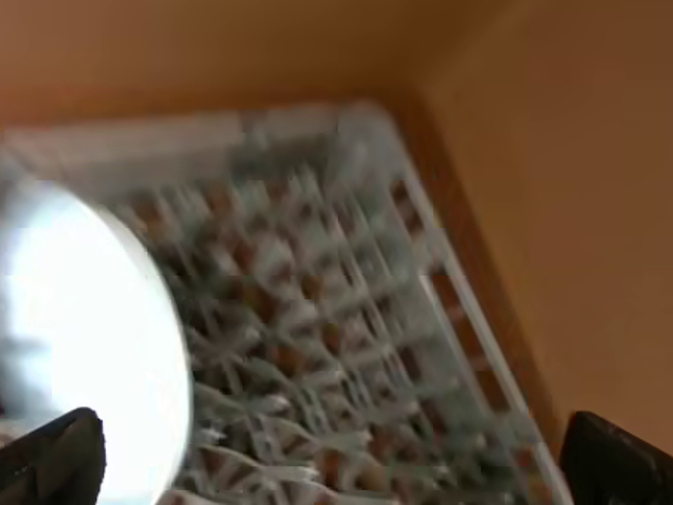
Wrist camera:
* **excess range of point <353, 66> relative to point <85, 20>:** 7 inches.
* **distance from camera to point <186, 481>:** 14 inches.
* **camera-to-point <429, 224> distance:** 19 inches.
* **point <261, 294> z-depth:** 17 inches.
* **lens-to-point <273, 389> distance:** 16 inches.
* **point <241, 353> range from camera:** 16 inches.
